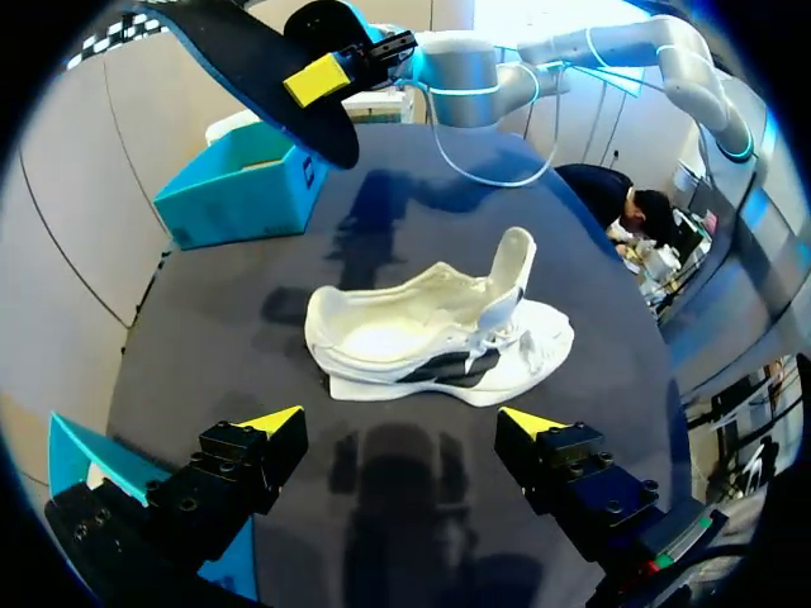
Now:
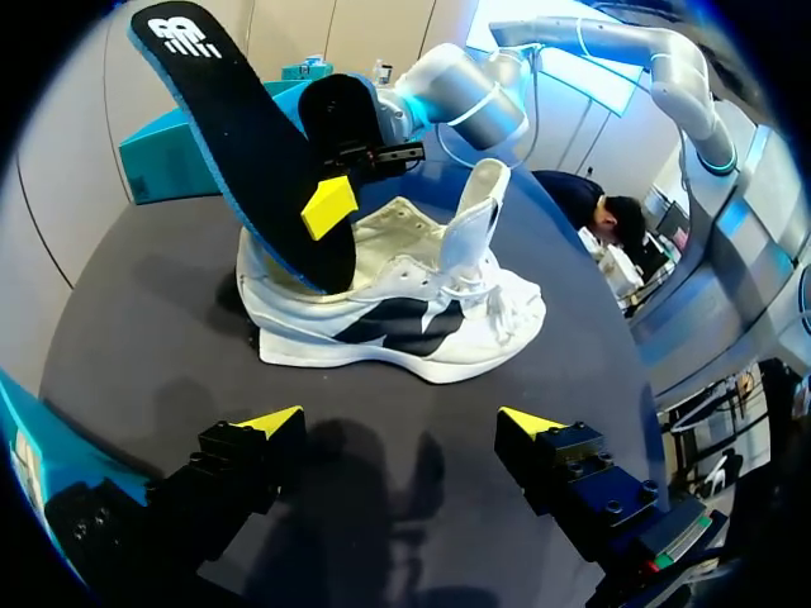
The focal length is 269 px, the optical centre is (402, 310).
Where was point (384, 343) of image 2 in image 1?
[435, 381]
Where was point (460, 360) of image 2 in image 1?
[498, 388]
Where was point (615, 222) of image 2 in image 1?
[644, 218]
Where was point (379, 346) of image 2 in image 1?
[431, 383]
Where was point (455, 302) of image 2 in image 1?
[492, 349]
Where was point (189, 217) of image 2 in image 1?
[239, 263]
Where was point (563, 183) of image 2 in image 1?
[591, 177]
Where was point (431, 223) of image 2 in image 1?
[469, 280]
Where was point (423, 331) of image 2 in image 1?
[467, 371]
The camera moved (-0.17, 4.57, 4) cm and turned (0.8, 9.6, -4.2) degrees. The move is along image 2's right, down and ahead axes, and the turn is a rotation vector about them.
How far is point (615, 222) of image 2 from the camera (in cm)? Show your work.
Match in image 1: (644, 218)
Lens distortion: too large to triangulate
Estimated depth ≈ 73.5 cm
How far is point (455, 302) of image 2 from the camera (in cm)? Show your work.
Match in image 1: (492, 349)
Lens distortion: small
Without the rotation = (492, 349) rotated by (-0.8, -9.6, 4.2) degrees = (441, 356)
Disparity in y = 356 − 302 = 54 px
Pixels from centre = 356 − 310 = 46 px
Depth = (focal length × move down − pixels from centre × move ahead) / disparity = (269 × 4.57 − 46 × 4) / 54 = (1229.33 − 184) / 54 = 1045.33 / 54 = 19.4 cm
